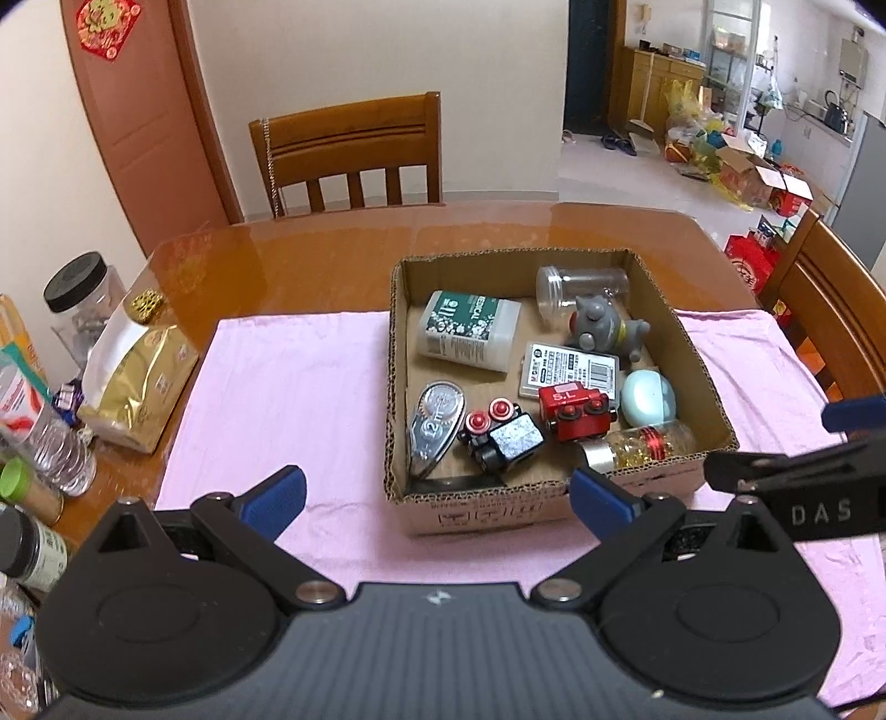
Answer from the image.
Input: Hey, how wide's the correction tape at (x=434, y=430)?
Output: Roughly 3.6 cm.
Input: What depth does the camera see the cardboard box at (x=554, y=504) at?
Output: Roughly 25.6 cm.
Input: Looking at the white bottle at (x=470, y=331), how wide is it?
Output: Roughly 8.1 cm.
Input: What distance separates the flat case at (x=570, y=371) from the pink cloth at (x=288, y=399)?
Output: Roughly 26.0 cm.
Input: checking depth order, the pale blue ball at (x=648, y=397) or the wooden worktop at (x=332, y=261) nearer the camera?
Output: The pale blue ball.
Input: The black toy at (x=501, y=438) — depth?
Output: Roughly 29.1 cm.
